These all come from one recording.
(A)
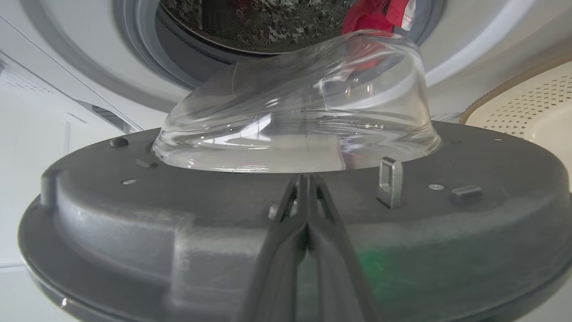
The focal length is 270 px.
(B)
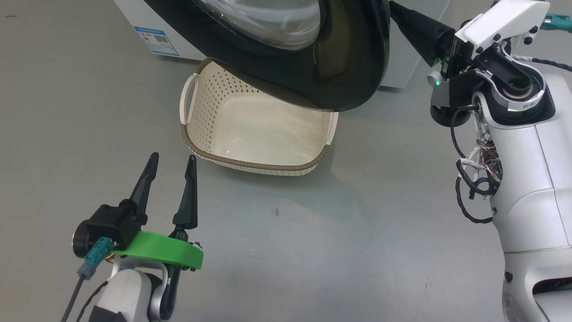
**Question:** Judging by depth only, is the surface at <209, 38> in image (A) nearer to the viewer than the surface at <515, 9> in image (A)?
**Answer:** No.

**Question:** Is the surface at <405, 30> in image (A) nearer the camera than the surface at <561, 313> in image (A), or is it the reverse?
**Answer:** The surface at <405, 30> in image (A).

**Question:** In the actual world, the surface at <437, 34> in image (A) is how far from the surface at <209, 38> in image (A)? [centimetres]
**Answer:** 28.5 cm.

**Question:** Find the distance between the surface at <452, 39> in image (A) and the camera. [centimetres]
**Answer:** 31.7 cm.

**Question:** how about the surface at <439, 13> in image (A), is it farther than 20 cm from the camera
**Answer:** Yes.

